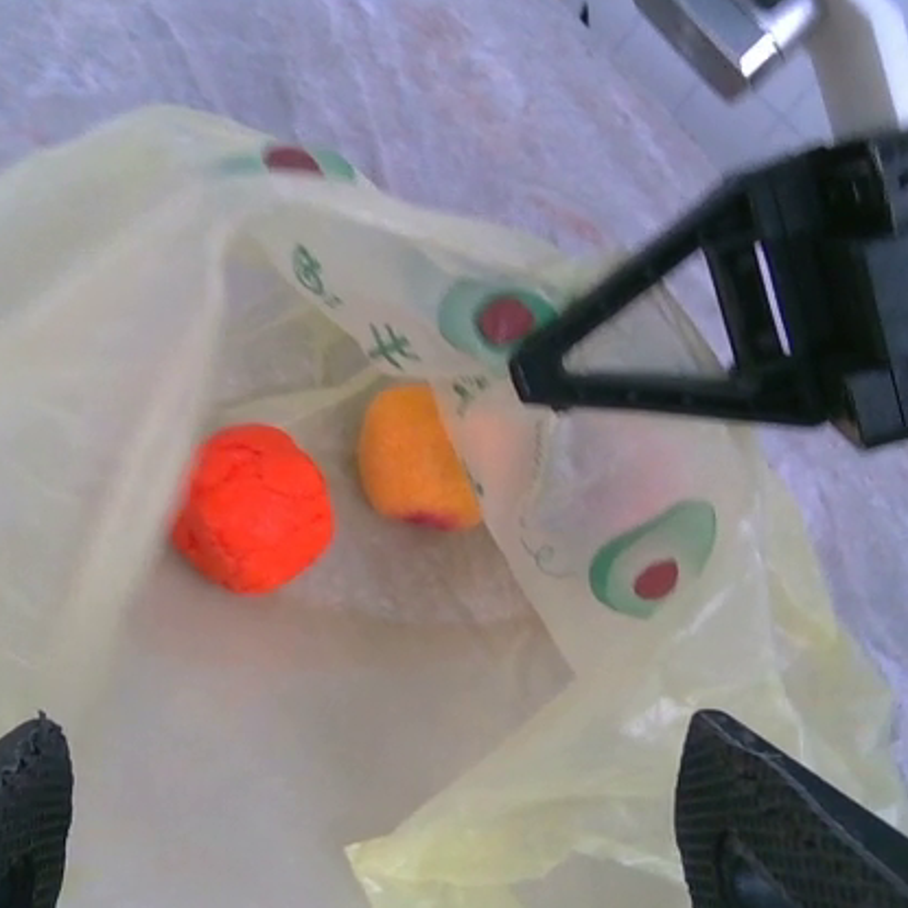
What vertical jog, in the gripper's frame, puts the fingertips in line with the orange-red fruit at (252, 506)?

3.0 inches down

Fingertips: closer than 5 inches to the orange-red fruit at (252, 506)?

Nope

